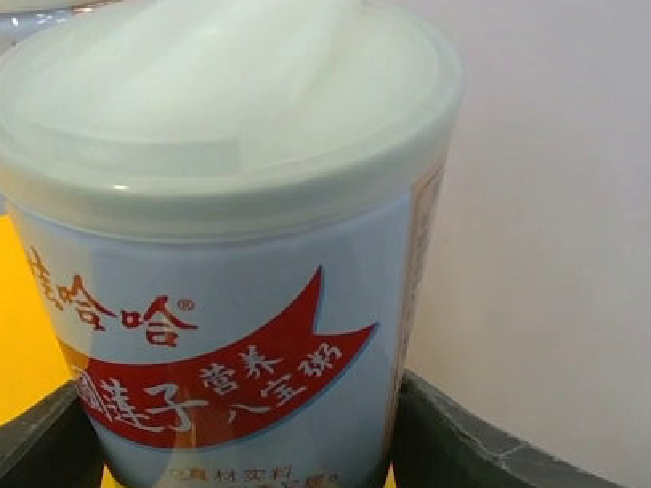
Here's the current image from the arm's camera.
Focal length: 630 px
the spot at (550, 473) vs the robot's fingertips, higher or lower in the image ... Lower.
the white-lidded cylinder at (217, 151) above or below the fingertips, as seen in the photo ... Above.
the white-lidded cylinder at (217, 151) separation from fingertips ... 8.3 cm.
